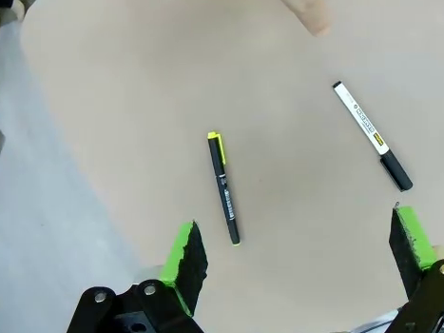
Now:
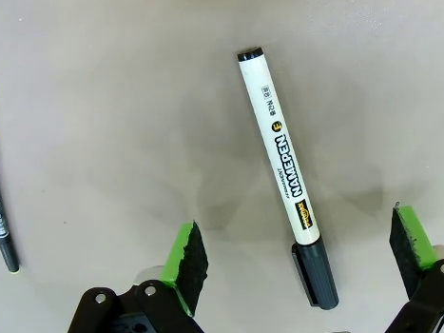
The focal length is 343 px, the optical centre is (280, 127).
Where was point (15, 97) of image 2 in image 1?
[236, 136]
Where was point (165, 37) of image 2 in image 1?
[304, 89]
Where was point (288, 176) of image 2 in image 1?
[369, 125]
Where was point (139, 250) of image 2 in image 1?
[313, 193]
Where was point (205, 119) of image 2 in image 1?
[329, 115]
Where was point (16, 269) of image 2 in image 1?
[237, 242]
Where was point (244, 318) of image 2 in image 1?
[374, 218]
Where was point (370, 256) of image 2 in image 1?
[422, 158]
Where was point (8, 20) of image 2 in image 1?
[224, 102]
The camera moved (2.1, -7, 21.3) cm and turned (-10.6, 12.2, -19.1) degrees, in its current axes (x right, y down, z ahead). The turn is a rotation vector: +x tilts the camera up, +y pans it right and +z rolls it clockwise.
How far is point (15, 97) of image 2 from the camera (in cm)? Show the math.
In image 1: (236, 136)
Lens distortion: too large to triangulate
Depth ≈ 13.9 cm
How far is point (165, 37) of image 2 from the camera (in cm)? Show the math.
In image 1: (304, 89)
Lens distortion: too large to triangulate
Depth ≈ 13.5 cm
